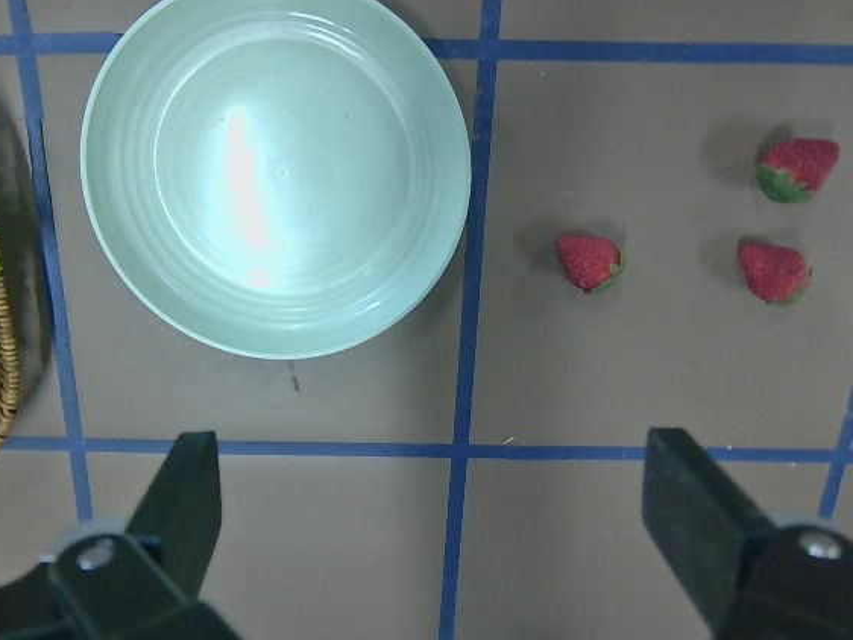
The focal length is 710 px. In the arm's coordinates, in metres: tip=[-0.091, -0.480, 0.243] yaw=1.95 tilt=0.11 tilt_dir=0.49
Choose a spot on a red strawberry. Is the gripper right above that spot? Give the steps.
Red strawberry: at (794, 169)
Spot straight below the gripper: (404, 211)
Gap right in the image ≈ 0.198 m
Gap up in the image ≈ 0.023 m
Image right, in the arm's axes = (cos(yaw), sin(yaw)) = (cos(1.95), sin(1.95)) = (-0.370, 0.929)
Image up, in the arm's axes = (-sin(yaw), cos(yaw)) = (-0.929, -0.370)
Move = gap right · image right + gap up · image up = 0.198 · (-0.370, 0.929) + 0.023 · (-0.929, -0.370) = (-0.095, 0.175) m
Target = tip + move = (-0.091, -0.480) + (-0.095, 0.175) = (-0.186, -0.305) m
Distance to move = √((-0.095)² + 0.175²) = 0.199 m
Lined up (within 0.02 m)? 0.199 ≥ 0.02, so no
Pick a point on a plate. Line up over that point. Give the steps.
Plate: at (273, 138)
Spot straight below the gripper: (404, 211)
Gap right in the image ≈ -0.069 m
Gap up in the image ≈ 0.040 m
Image right, in the arm's axes = (cos(yaw), sin(yaw)) = (cos(1.95), sin(1.95)) = (-0.370, 0.929)
Image up, in the arm's axes = (-sin(yaw), cos(yaw)) = (-0.929, -0.370)
Move = gap right · image right + gap up · image up = -0.069 · (-0.370, 0.929) + 0.040 · (-0.929, -0.370) = (-0.012, -0.079) m
Target = tip + move = (-0.091, -0.480) + (-0.012, -0.079) = (-0.103, -0.559) m
Distance to move = √((-0.012)² + (-0.079)²) = 0.080 m
Lined up already (within 0.02 m)? 0.080 ≥ 0.02, so no
